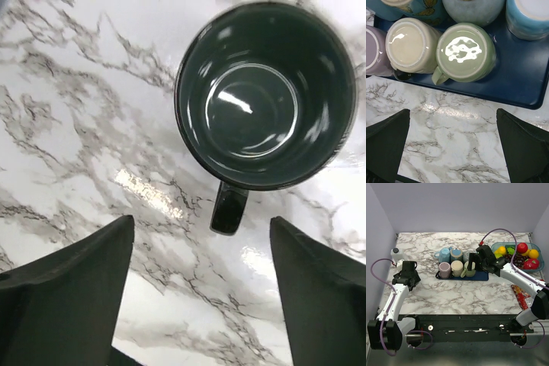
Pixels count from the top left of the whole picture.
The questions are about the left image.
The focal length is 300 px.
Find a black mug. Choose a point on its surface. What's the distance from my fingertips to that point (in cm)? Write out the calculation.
Where the fingertips would meet: pixel (201, 224), depth ≈ 14.9 cm
Black mug: pixel (265, 91), depth ≈ 22.2 cm
Ahead = object depth - fingertip depth = 22.2 - 14.9 = 7.3 cm
Right of the fingertips ≈ 4.5 cm
Down from the fingertips ≈ -8.9 cm
Total distance = √(ahead² + right² + down²) = √(7.3² + 4.5² + (-8.9)²) = 12.4 cm
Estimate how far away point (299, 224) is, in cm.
24.7
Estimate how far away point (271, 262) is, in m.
0.25
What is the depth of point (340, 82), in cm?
15.2
